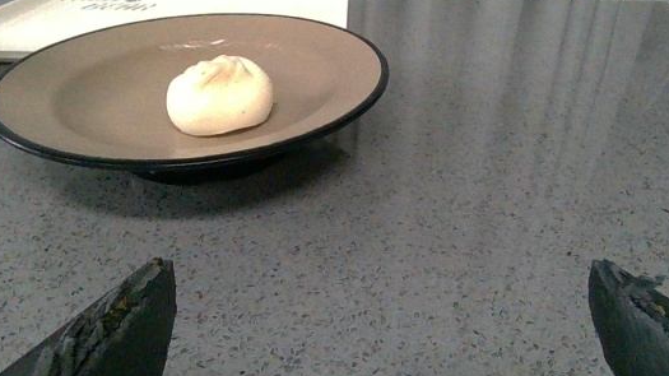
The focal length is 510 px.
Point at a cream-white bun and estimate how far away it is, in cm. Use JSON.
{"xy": [221, 96], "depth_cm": 27.2}
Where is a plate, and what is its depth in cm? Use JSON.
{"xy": [82, 102], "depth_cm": 31.3}
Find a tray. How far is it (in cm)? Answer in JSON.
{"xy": [65, 10], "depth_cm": 58.2}
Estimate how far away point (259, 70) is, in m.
0.286
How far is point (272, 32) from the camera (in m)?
0.381
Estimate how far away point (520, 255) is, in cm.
22.9
